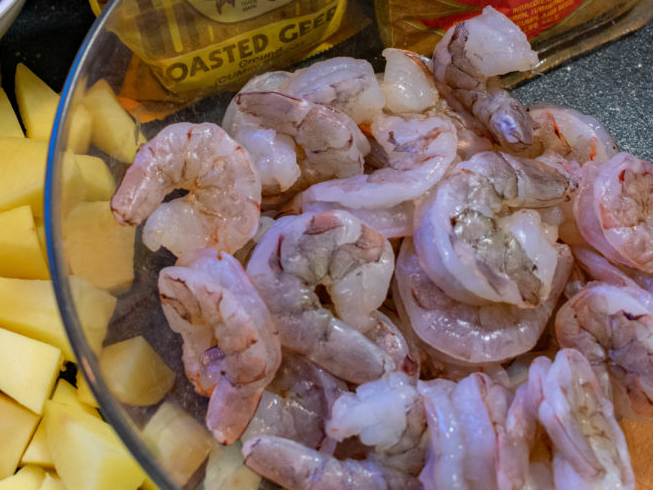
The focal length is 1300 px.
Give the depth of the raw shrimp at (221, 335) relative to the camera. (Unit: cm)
35.3 centimetres

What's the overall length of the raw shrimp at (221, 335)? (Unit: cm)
5.0 centimetres

